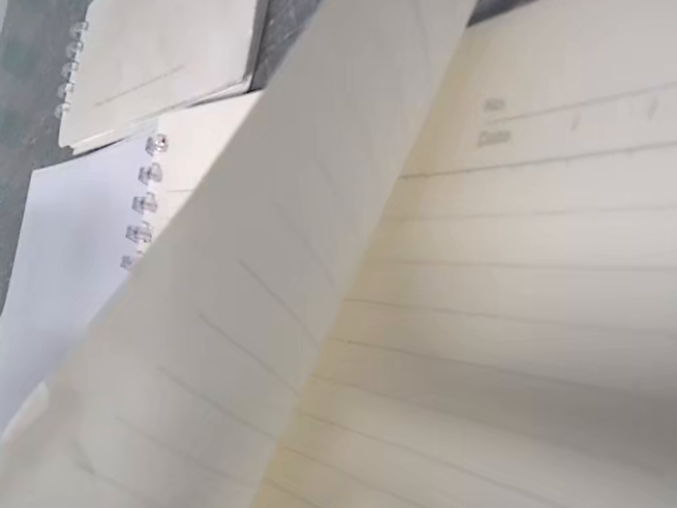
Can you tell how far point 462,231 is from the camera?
14.3 centimeters.
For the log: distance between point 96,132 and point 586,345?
24.0 centimeters.
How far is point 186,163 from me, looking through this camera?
23.4 centimeters.
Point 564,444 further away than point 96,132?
No.
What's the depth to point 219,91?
23.0 centimeters.
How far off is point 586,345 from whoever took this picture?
11.9 centimeters.
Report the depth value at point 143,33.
28.5 centimeters.
